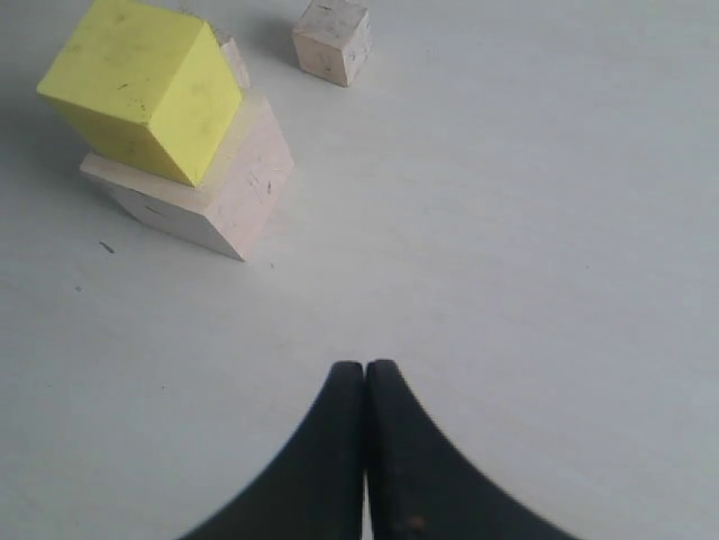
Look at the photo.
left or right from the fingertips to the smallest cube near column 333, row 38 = Left
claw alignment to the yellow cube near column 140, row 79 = Left by 9.7 cm and up by 5.8 cm
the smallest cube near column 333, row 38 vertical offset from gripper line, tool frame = Up by 7.6 cm
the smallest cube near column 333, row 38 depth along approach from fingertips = 29.9 cm
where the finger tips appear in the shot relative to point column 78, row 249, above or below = Below
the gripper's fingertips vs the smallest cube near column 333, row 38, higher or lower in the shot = Lower
